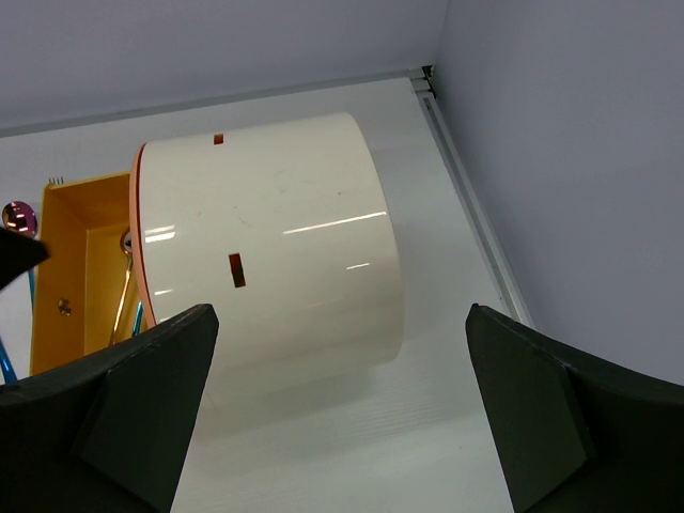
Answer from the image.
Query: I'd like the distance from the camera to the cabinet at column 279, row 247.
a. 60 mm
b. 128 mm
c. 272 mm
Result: c. 272 mm
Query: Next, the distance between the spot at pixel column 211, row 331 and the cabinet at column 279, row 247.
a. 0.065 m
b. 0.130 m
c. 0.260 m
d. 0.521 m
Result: b. 0.130 m
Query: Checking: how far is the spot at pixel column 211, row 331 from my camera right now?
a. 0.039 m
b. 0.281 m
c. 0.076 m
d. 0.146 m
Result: d. 0.146 m
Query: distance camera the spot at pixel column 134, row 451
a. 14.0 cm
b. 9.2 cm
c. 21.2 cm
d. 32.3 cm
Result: b. 9.2 cm
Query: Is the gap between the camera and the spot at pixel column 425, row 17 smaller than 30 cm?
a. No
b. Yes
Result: a. No
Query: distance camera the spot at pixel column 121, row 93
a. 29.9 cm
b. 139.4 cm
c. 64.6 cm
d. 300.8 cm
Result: c. 64.6 cm
